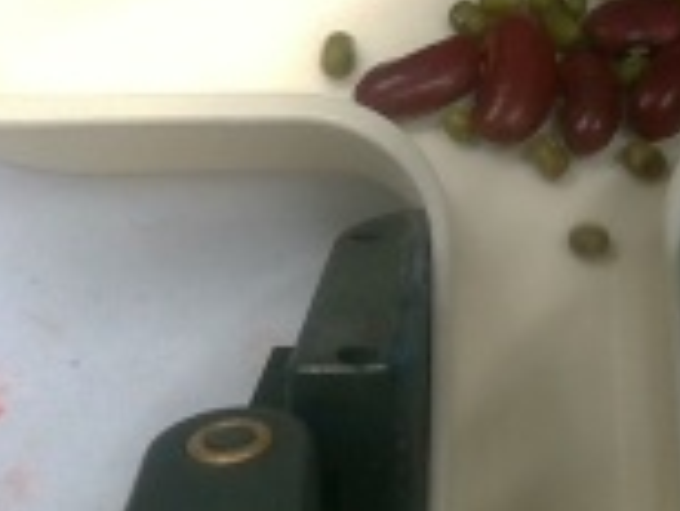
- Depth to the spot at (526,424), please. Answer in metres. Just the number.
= 0.097
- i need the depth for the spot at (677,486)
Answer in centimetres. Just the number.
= 8.4
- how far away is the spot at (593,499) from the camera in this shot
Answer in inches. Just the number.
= 3.7
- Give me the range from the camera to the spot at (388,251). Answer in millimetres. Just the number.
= 82
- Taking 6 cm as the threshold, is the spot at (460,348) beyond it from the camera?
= Yes.
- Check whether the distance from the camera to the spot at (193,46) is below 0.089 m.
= No.
